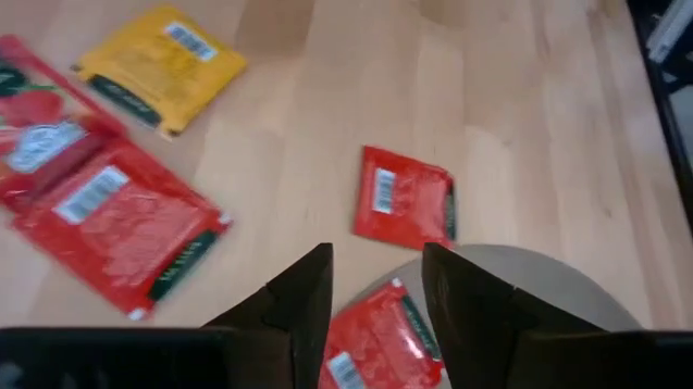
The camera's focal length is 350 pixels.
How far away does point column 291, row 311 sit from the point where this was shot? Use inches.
I'd say 2.5 in.

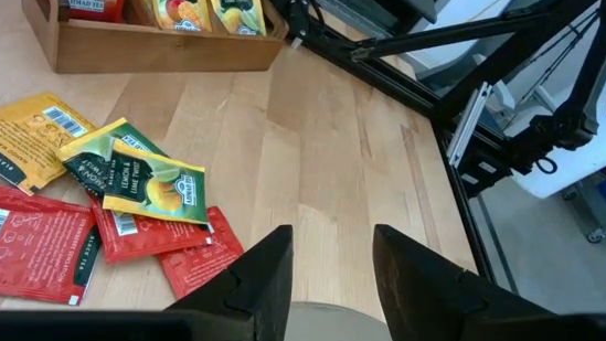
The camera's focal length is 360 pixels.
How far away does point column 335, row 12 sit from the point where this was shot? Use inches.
I'd say 31.5 in.

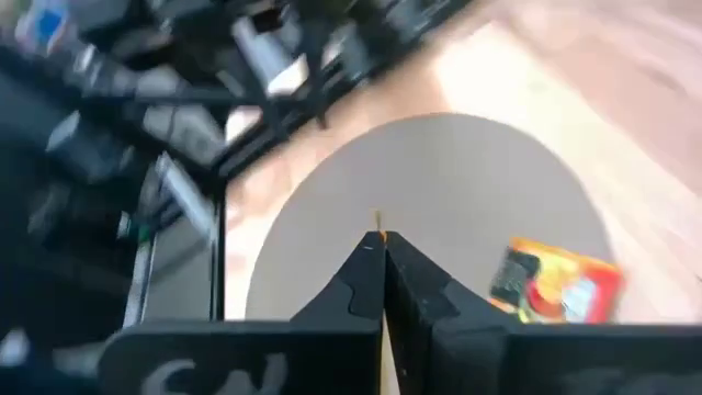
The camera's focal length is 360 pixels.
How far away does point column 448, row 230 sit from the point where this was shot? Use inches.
I'd say 13.4 in.

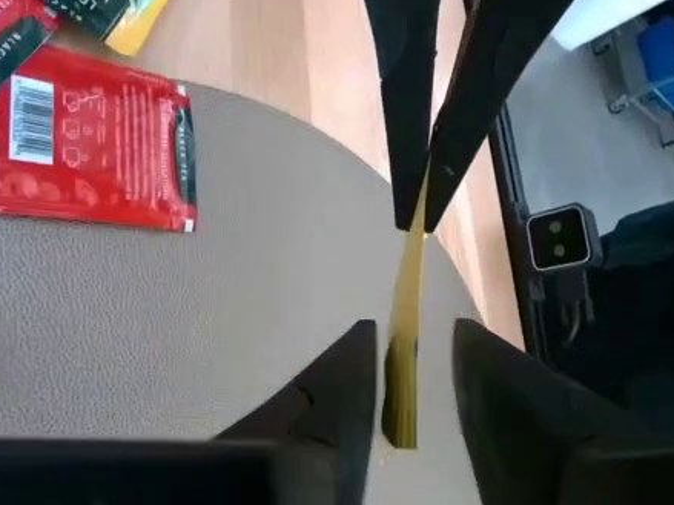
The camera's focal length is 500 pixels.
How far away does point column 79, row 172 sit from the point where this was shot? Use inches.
I'd say 7.1 in.

